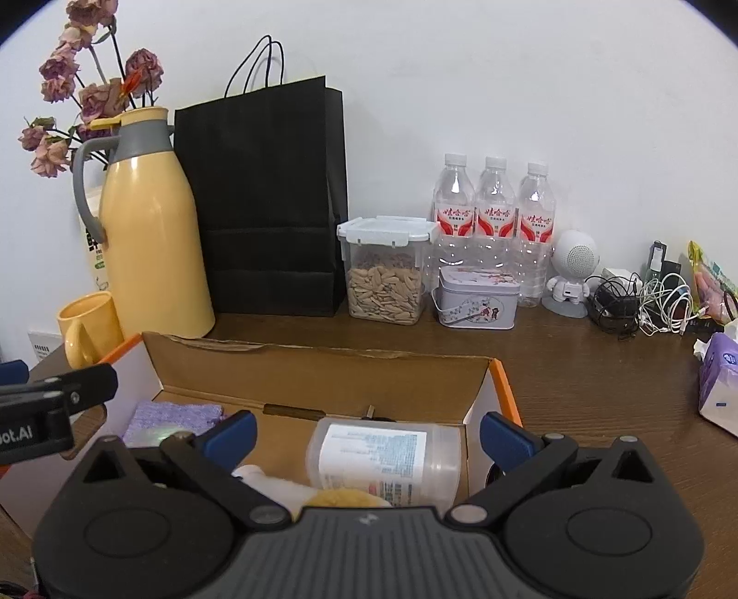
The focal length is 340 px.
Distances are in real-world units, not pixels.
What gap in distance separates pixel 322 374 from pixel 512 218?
36.2 centimetres

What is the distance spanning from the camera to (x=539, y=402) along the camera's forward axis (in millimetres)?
303

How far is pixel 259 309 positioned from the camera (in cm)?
48.5

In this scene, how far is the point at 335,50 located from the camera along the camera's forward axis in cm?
39.5

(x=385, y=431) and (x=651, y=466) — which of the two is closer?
(x=651, y=466)

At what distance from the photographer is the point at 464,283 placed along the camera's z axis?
42.0cm

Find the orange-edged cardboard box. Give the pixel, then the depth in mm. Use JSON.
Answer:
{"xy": [501, 392], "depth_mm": 211}

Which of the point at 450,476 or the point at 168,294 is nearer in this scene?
the point at 450,476

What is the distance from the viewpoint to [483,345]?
0.402 m

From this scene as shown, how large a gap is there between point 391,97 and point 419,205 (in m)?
0.180

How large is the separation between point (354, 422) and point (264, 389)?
12.7 centimetres

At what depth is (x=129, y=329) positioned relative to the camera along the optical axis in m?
0.361

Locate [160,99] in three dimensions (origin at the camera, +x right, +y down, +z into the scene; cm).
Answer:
(-39.4, -43.7, 43.9)

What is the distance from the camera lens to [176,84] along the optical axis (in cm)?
42.6

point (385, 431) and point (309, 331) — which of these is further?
point (309, 331)

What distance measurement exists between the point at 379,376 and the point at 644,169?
0.583 meters

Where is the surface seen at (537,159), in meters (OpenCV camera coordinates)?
(0.259, -0.269, 0.439)

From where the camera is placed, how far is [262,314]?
1.594 feet
